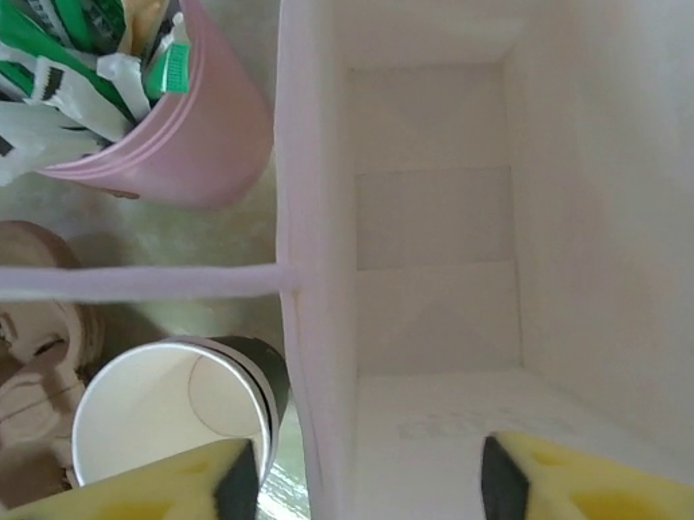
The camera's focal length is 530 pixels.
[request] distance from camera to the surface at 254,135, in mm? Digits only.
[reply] 315
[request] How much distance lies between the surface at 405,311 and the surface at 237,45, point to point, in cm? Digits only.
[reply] 21.5
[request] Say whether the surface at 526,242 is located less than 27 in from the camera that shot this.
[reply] Yes.
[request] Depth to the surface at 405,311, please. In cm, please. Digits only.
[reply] 34.8
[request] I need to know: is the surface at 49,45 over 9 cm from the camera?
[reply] Yes.
